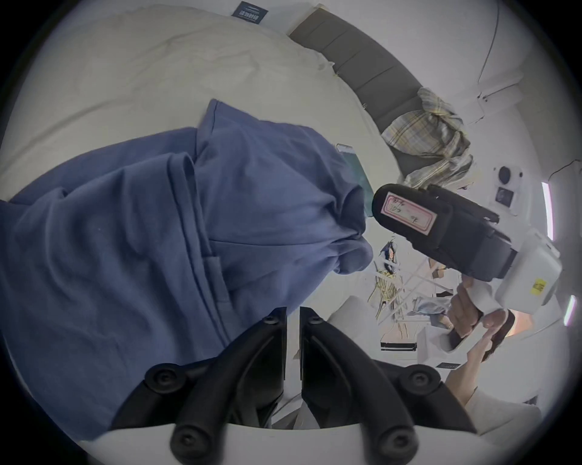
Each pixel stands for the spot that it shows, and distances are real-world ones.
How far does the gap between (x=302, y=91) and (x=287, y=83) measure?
44 millimetres

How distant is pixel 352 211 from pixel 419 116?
0.585 metres

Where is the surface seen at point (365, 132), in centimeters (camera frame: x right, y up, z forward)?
(22.8, 31.0, 44.2)

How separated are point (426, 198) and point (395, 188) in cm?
2.4

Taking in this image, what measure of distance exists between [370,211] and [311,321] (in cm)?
29.3

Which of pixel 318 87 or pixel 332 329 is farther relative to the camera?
pixel 318 87

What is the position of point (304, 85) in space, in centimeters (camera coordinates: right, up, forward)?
(3.0, 34.0, 30.3)

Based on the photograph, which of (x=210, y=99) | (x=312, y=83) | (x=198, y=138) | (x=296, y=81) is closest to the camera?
(x=198, y=138)

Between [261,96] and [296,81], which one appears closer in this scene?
[261,96]

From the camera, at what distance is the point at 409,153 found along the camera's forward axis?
18.86 inches

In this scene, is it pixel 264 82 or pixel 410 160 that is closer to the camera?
pixel 264 82

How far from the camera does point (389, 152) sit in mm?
509

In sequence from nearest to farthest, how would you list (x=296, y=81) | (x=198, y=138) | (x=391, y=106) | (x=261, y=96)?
(x=198, y=138) < (x=261, y=96) < (x=296, y=81) < (x=391, y=106)

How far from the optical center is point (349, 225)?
175mm

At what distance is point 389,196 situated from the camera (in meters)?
0.112

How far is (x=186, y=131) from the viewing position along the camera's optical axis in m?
0.118

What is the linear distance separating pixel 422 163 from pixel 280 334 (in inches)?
26.38

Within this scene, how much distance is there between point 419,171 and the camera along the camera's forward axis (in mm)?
465

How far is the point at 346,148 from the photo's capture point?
0.329 meters

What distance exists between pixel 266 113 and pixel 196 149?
13.1 cm

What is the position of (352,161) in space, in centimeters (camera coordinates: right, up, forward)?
(13.1, 15.3, 33.2)

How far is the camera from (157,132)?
0.346 ft

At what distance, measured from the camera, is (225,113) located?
0.493ft
